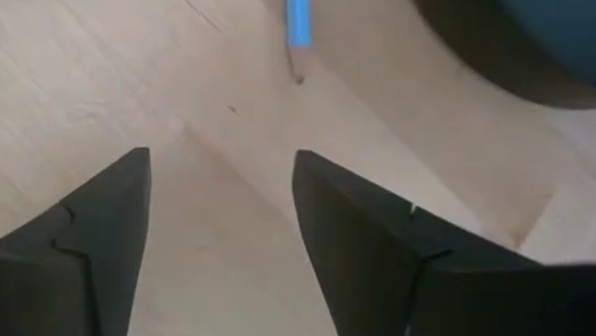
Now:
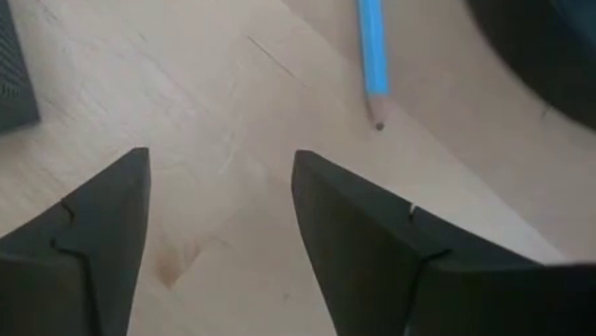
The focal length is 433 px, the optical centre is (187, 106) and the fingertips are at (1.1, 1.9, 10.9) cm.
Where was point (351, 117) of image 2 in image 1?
[271, 70]
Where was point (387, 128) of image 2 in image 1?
[307, 83]
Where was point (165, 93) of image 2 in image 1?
[77, 40]
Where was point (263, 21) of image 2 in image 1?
out of view
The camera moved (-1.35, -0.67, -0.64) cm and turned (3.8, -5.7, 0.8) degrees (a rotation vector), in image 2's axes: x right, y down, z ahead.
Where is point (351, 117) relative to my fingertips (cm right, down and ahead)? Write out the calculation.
Same point in image 1: (271, 70)
Lens distortion: small
With the camera's turn undone = (271, 70) rotated by (-3.8, 5.7, -0.8) degrees = (316, 97)
Shift in x = 316 − 351 = -35 px
Pixels from centre = 316 − 187 = 129 px
Depth = (focal length × move right − pixels from centre × move ahead) ÷ shift = (433 × (-1.35) − 129 × (-0.64)) ÷ (-35) = (-584.55 − (-82.56)) ÷ (-35) = -501.99 ÷ (-35) = 14.3 cm
Right of the camera = (x − centre x) × depth ÷ focal length = (351 − 187) × 14.3 ÷ 433 = 5.4 cm
Down from the camera = (y − centre y) × depth ÷ focal length = (117 − 106) × 14.3 ÷ 433 = 0.4 cm
Offset = (right, down, depth) − fingertips = (5.4, 0.4, 14.3) − (1.1, 1.9, 10.9) = (4.3, -1.5, 3.4) cm
Between the fingers? no
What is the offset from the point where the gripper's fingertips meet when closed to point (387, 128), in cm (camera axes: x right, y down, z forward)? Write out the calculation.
Same point in image 1: (307, 83)
Lens distortion: small
With the camera's turn undone = (307, 83) rotated by (-3.8, 5.7, -0.8) degrees = (355, 109)
Shift in x = 355 − 387 = -32 px
Pixels from centre = 355 − 187 = 168 px
Depth = (focal length × move right − pixels from centre × move ahead) ÷ shift = (433 × (-1.35) − 168 × (-0.64)) ÷ (-32) = (-584.55 − (-107.52)) ÷ (-32) = -477.03 ÷ (-32) = 14.9 cm
Right of the camera = (x − centre x) × depth ÷ focal length = (387 − 187) × 14.9 ÷ 433 = 6.9 cm
Down from the camera = (y − centre y) × depth ÷ focal length = (128 − 106) × 14.9 ÷ 433 = 0.8 cm
Offset = (right, down, depth) − fingertips = (6.9, 0.8, 14.9) − (1.1, 1.9, 10.9) = (5.8, -1.1, 4.0) cm
Between the fingers? no
